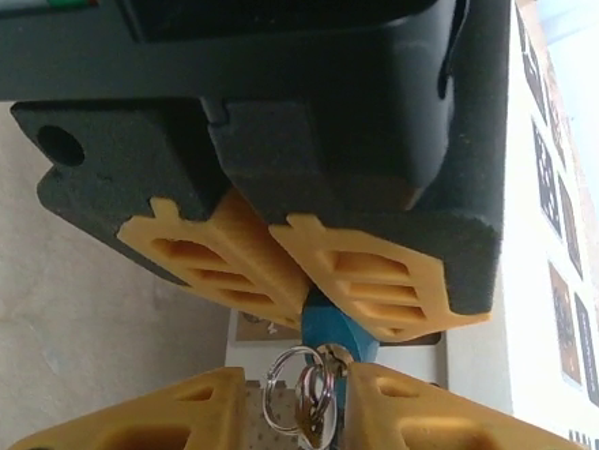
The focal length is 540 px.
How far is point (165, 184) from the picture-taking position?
0.200 feet

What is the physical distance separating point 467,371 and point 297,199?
80mm

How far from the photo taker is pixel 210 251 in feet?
0.263

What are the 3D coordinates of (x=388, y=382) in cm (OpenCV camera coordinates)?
(1.4, 2.4, 8.5)

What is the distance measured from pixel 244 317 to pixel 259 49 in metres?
0.139

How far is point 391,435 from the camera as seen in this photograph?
70 mm

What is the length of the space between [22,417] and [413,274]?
138 mm

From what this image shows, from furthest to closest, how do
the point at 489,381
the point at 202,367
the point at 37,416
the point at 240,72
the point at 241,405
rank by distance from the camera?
1. the point at 202,367
2. the point at 37,416
3. the point at 489,381
4. the point at 241,405
5. the point at 240,72

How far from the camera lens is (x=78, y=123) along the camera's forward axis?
0.056m

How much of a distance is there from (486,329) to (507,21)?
0.072m

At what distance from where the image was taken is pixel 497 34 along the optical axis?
68 millimetres

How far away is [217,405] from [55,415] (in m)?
0.109

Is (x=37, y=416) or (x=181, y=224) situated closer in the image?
(x=181, y=224)

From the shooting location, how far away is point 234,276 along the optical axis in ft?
0.291

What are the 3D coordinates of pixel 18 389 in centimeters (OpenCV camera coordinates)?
(-8.2, 4.7, 15.6)

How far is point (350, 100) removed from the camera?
0.136 ft

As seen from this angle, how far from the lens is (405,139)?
0.044 metres

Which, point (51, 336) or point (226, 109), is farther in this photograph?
point (51, 336)

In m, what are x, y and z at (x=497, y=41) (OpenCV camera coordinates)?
(0.025, -0.023, 0.067)

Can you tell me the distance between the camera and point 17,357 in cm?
15.8

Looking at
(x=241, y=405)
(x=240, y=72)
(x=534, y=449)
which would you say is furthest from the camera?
(x=241, y=405)

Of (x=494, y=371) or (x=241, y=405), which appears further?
(x=494, y=371)
